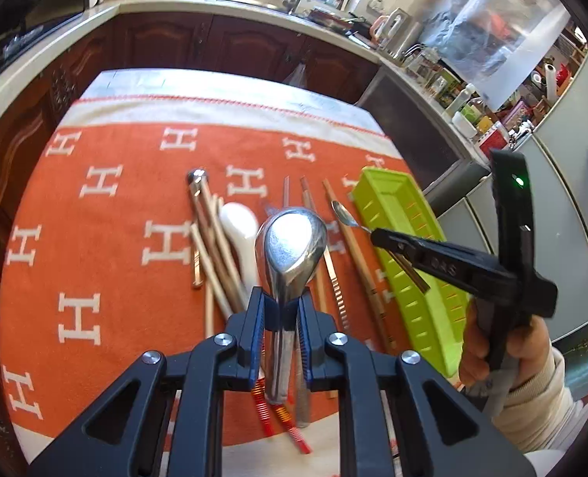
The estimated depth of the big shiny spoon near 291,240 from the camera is five inches.
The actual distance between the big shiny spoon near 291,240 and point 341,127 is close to sixteen inches.
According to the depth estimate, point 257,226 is nine inches from the camera.
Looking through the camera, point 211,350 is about three inches away.
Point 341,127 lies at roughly seventeen inches from the camera.
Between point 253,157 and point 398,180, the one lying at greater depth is point 398,180.
